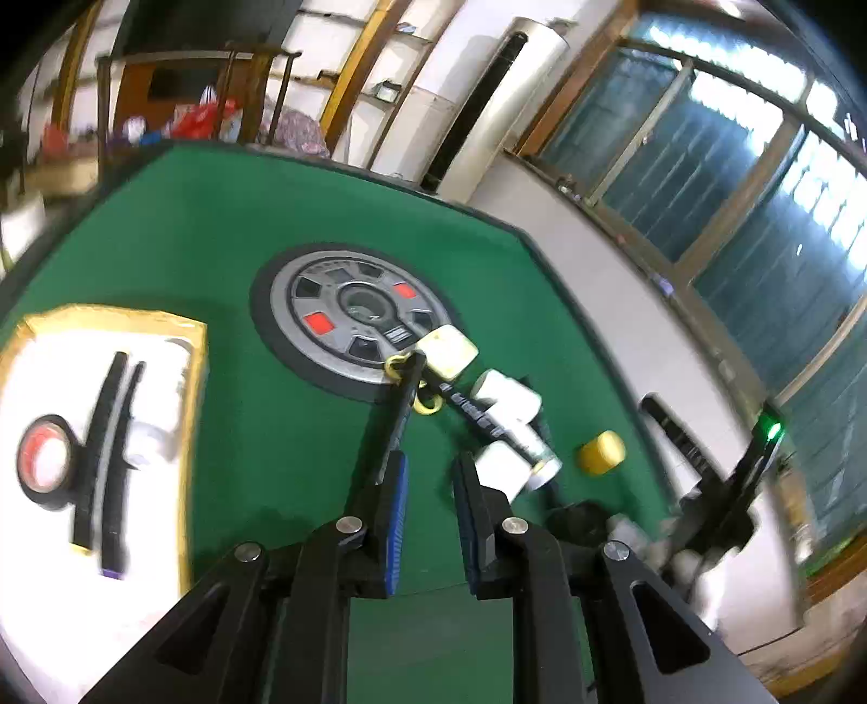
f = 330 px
How wide do my fingers need to spread to hold the cream block, in cm?
Answer:
4.7 centimetres
Please give distance of the black pen seen at x=399, y=417 from the black marker seen at x=477, y=417. Report lengths in cm.
Answer:
6.5 centimetres
Estimate depth: the cream block. Report lengths in cm.
Answer:
31.1 centimetres
